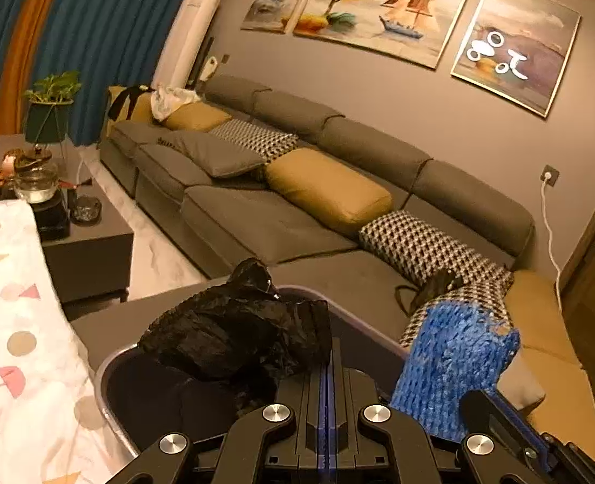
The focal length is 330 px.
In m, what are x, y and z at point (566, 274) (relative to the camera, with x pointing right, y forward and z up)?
(1.396, 1.291, -0.142)

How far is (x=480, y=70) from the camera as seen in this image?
57.34 inches

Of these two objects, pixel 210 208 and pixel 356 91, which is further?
pixel 356 91

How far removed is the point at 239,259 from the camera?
47.30 inches

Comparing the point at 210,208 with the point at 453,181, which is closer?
the point at 210,208

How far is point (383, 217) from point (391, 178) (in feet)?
1.004

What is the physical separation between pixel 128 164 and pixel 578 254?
2.663m

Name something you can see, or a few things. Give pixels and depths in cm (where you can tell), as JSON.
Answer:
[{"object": "dark low table", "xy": [83, 233], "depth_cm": 77.9}, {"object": "blue sleeve", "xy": [455, 361], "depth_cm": 15.4}, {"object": "grey sofa", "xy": [309, 228], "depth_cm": 145.4}, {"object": "crumpled black plastic bag", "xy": [234, 338], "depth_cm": 11.0}, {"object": "grey-purple trash bin", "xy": [116, 411]}]

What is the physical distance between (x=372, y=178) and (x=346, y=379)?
67.99 inches

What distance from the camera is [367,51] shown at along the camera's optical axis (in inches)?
73.63

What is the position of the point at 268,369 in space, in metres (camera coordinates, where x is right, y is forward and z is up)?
(-0.011, 0.108, -0.044)

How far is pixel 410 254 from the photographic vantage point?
1272 millimetres

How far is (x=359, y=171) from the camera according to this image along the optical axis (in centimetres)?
178.0

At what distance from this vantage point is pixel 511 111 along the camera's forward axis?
1391mm

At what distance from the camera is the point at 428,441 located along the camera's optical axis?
62mm

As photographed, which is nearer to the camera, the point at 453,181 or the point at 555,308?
the point at 555,308

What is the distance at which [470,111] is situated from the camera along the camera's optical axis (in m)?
1.535

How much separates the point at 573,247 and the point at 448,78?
1.161 meters
